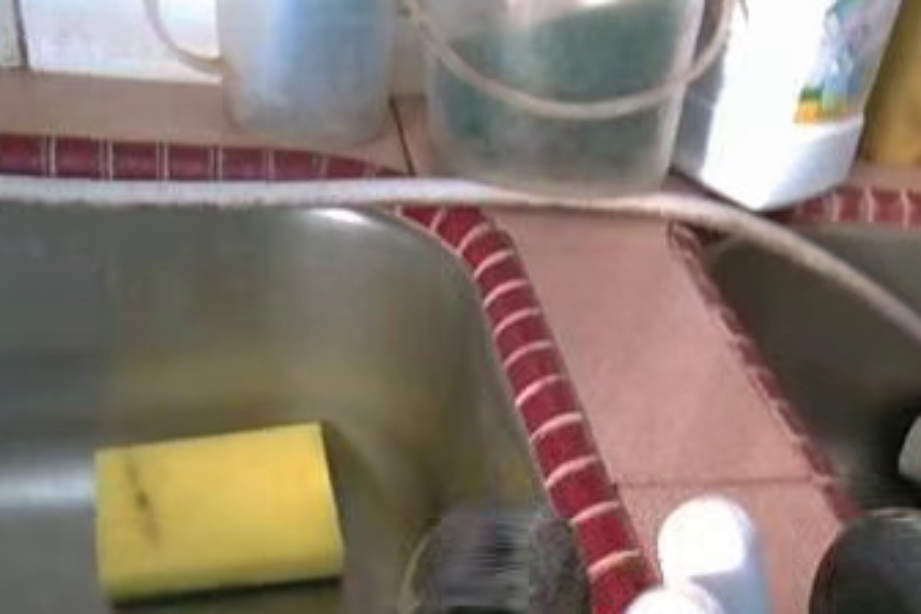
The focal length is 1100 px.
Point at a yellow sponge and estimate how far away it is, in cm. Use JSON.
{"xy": [237, 508], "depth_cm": 44.6}
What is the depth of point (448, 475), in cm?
42.3
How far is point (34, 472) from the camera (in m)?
0.45
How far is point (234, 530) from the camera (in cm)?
44.1
